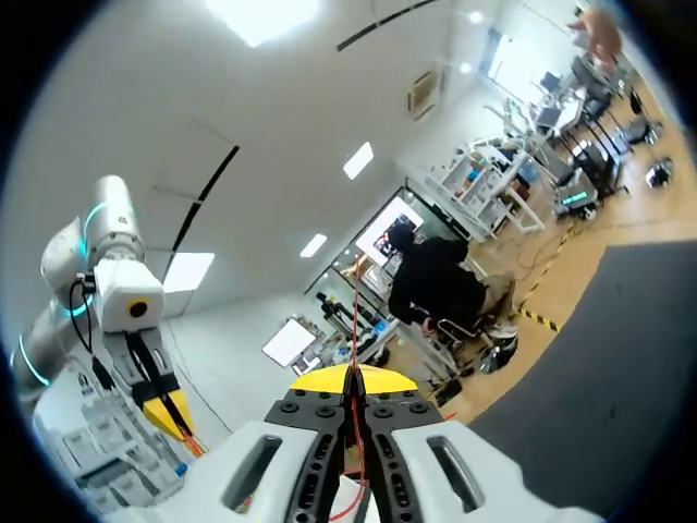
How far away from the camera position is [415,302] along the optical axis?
4.910 ft

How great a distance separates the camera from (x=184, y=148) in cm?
114.5

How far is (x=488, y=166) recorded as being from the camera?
6.942 ft

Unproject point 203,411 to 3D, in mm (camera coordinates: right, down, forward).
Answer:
(-1641, 1568, 1713)

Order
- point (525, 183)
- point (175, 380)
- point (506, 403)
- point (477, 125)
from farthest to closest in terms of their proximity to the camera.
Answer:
point (477, 125), point (525, 183), point (506, 403), point (175, 380)

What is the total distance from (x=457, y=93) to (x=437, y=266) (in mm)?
4597

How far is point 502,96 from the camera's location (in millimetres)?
3343

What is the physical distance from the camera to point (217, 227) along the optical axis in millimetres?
2114

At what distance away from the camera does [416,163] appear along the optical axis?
420.7cm

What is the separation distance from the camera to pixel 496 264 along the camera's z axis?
277.1 centimetres

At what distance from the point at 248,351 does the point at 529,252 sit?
402.3cm

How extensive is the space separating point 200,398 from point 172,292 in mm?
1292

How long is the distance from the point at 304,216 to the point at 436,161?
9.251 ft

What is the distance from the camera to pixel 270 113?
1.539 metres

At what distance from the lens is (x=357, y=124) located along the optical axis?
2590 mm

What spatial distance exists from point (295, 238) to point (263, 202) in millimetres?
1420

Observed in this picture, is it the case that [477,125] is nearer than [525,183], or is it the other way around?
[525,183]

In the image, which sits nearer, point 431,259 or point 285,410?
point 285,410

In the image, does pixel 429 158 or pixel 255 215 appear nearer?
pixel 255 215

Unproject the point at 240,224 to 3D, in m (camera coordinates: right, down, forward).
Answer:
(-1.332, -0.486, 2.417)

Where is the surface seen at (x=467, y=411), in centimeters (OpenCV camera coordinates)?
(75.8, 96.6, 117.4)

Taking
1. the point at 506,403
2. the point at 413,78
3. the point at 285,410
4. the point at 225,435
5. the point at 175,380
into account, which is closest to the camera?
the point at 285,410

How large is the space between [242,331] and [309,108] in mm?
3321
